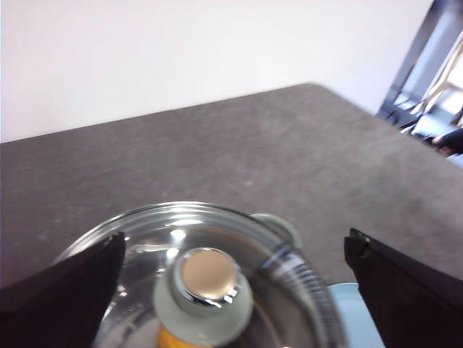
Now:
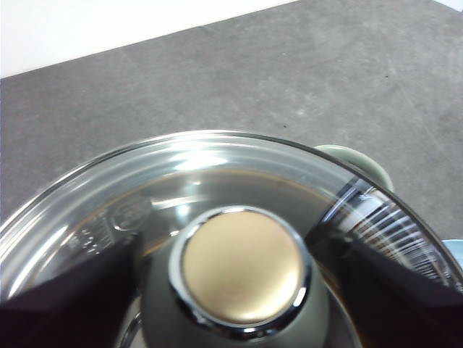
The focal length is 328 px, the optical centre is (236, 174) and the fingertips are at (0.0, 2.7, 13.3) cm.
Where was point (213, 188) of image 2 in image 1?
[189, 238]
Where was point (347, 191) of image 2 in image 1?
[279, 249]
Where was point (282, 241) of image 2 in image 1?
[229, 266]
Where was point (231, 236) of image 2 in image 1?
[204, 262]
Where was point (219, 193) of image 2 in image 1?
[193, 242]
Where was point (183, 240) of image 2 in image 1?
[180, 261]
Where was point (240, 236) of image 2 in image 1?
[208, 263]
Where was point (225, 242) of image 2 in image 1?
[200, 265]
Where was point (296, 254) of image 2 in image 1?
[235, 272]
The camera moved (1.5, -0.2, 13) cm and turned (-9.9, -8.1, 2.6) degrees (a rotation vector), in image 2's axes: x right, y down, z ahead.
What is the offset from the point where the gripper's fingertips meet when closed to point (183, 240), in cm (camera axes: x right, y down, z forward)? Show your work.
Match in image 1: (180, 261)
Lens distortion: small
Corrected for the turn = (180, 261) rotated by (9.9, 8.1, -2.6) degrees = (231, 203)
Disparity in x = 231 - 183 = 48 px
Pixels from centre = 231 - 236 = -5 px
Depth = (focal length × move right - pixels from centre × move ahead) / disparity = (328 × 1.5 - (-5) × 13) / 48 = (492 - (-65)) / 48 = 557 / 48 = 11.6 cm
Right of the camera = (x - centre x) × depth / focal length = (183 - 236) × 11.6 / 328 = -1.9 cm
Down from the camera = (y - centre y) × depth / focal length = (240 - 174) × 11.6 / 328 = 2.3 cm
From the fingertips = (right, down, depth) - fingertips = (-1.9, 2.3, 11.6) - (0.0, 2.7, 13.3) = (-1.9, -0.4, -1.7) cm
Is that point where the fingertips would close? yes
